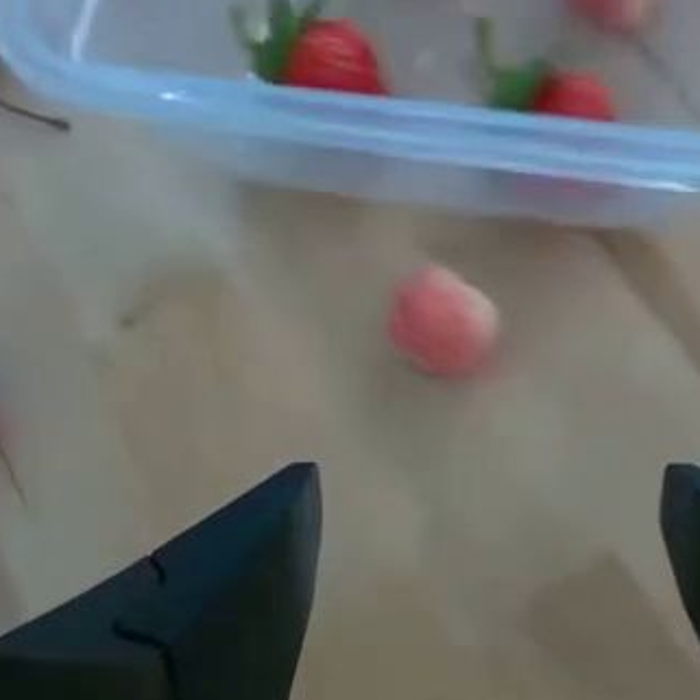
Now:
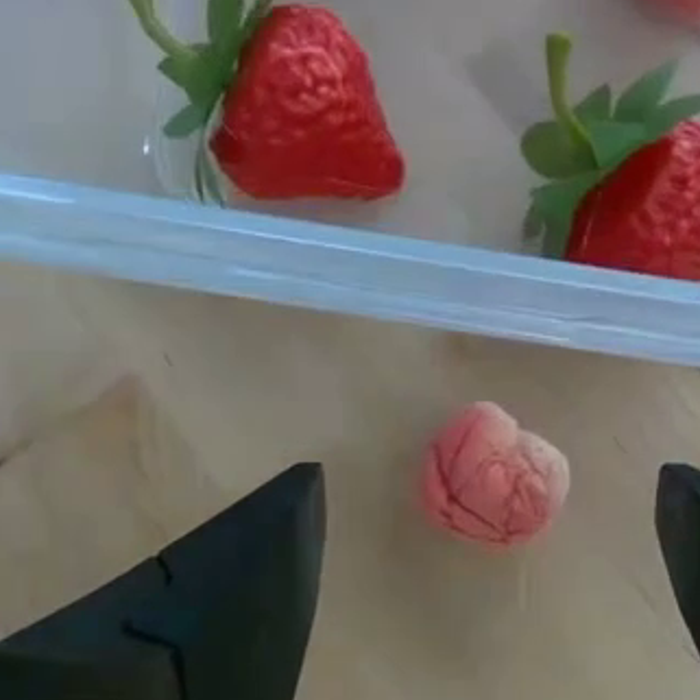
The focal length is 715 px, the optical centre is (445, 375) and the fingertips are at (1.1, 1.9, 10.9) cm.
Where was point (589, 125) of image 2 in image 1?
[513, 75]
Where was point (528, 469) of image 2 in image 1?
[468, 311]
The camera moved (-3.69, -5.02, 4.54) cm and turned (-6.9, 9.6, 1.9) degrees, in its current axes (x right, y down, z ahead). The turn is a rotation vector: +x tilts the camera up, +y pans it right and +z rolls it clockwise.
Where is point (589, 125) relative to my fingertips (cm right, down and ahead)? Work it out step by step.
Match in image 1: (513, 75)
Lens distortion: small
With the camera's turn undone = (513, 75) rotated by (6.9, -9.6, -1.9) degrees = (381, -32)
Parallax in x = 381 - 589 = -208 px
Pixels from centre = 381 - 445 = -64 px
Depth = (focal length * move right - pixels from centre * move ahead) / parallax = (715 * (-3.69) - (-64) * 4.54) / (-208) = (-2638.35 - (-290.56)) / (-208) = -2347.79 / (-208) = 11.3 cm
Right of the camera = (x - centre x) * depth / focal length = (589 - 445) * 11.3 / 715 = 2.3 cm
Down from the camera = (y - centre y) * depth / focal length = (125 - 375) * 11.3 / 715 = -4.0 cm
From the fingertips = (right, down, depth) - fingertips = (2.3, -4.0, 11.3) - (1.1, 1.9, 10.9) = (1.2, -5.9, 0.4) cm
Is that point where the fingertips would close? no
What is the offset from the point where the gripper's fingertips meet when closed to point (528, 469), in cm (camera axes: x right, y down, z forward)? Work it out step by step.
Match in image 1: (468, 311)
Lens distortion: small
With the camera's turn undone = (468, 311) rotated by (6.9, -9.6, -1.9) degrees = (343, 223)
Parallax in y = 223 - 469 = -246 px
Pixels from centre = 223 - 375 = -152 px
Depth = (focal length * move down - pixels from centre * move ahead) / parallax = (715 * (-5.02) - (-152) * 4.54) / (-246) = (-3589.3 - (-690.08)) / (-246) = -2899.22 / (-246) = 11.8 cm
Right of the camera = (x - centre x) * depth / focal length = (528 - 445) * 11.8 / 715 = 1.4 cm
Down from the camera = (y - centre y) * depth / focal length = (469 - 375) * 11.8 / 715 = 1.6 cm
From the fingertips = (right, down, depth) - fingertips = (1.4, 1.6, 11.8) - (1.1, 1.9, 10.9) = (0.3, -0.3, 0.9) cm
Is that point where the fingertips would close? maybe
